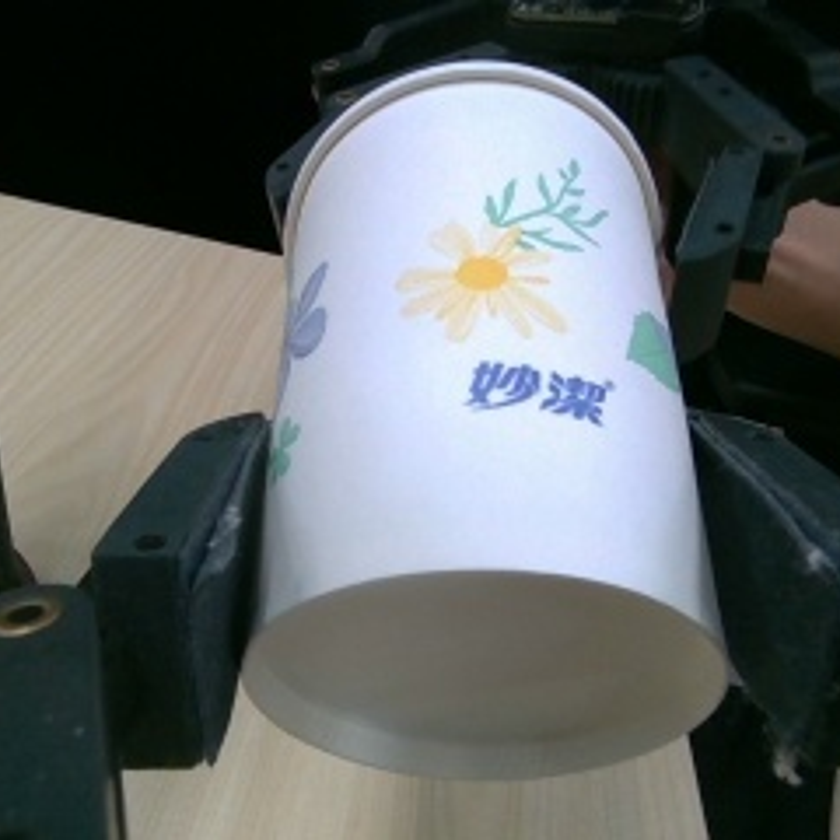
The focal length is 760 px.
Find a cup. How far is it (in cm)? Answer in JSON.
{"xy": [484, 435], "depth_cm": 6.7}
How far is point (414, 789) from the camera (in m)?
0.23
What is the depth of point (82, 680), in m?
0.06
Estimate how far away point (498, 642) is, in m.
0.07
